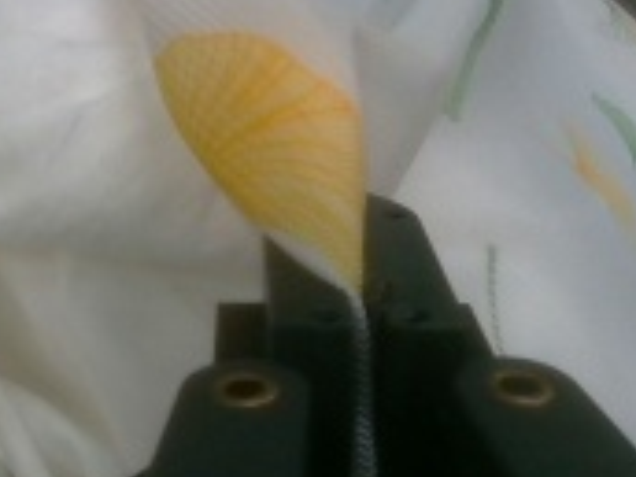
Taking the spot at pixel [279, 290] as the reference, how far behind it is the spot at pixel [582, 238] in depth?

Approx. 10 in.

i need the depth for the spot at pixel [412, 293]

Approx. 3 in.

For this image, determine the depth of the spot at pixel [327, 220].

Approx. 4 in.

How far back from the lens is the spot at pixel [619, 86]?

Approx. 16 in.

Depth estimate for the spot at pixel [364, 282], please.

Approx. 4 in.

